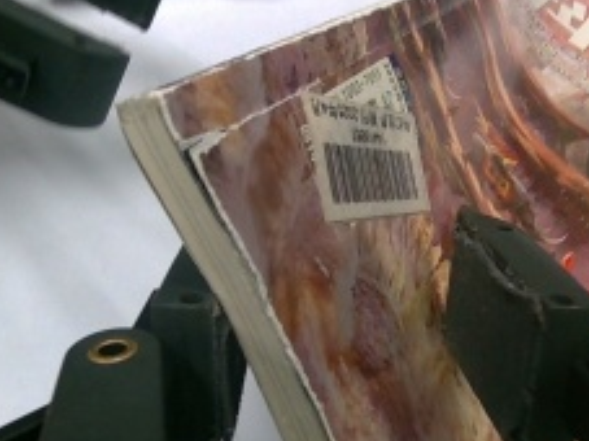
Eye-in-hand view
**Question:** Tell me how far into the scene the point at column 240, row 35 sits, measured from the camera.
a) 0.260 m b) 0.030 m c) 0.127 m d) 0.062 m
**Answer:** a)

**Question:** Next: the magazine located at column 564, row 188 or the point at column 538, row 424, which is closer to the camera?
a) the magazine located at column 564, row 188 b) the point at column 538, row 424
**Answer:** b)

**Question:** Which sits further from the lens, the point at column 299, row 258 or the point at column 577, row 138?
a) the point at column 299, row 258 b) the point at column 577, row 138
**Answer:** b)

